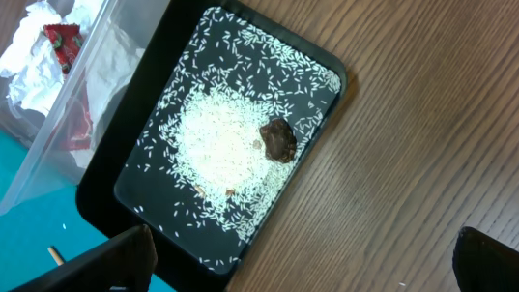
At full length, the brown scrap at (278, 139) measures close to 4.4cm.
